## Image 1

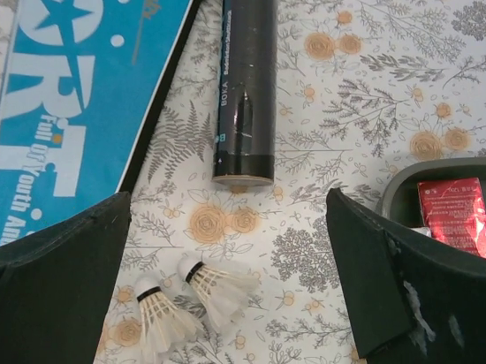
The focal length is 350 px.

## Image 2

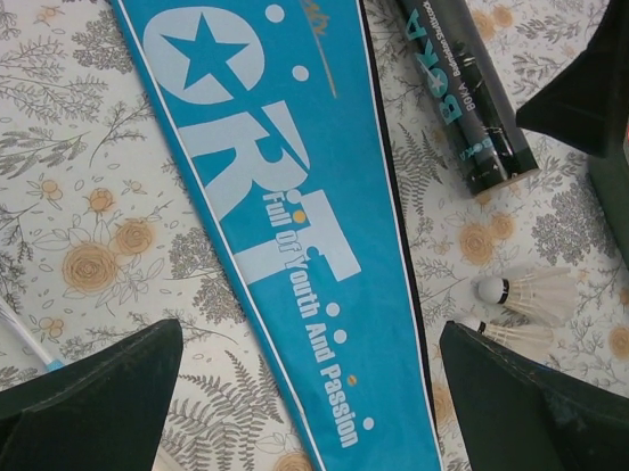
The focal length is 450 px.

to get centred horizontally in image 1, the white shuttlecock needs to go right.
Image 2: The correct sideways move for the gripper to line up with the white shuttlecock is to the right.
